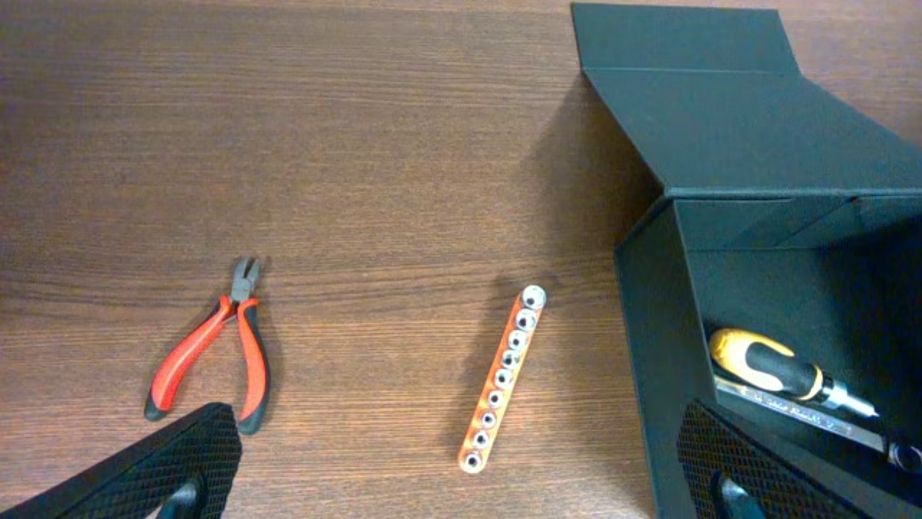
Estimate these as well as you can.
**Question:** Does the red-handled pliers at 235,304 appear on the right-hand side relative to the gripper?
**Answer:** No.

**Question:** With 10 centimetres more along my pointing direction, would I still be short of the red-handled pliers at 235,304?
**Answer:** Yes.

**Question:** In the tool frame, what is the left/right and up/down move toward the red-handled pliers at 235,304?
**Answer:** Left by 14.4 centimetres / down by 8.4 centimetres.

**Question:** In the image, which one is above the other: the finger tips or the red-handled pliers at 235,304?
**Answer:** The red-handled pliers at 235,304.

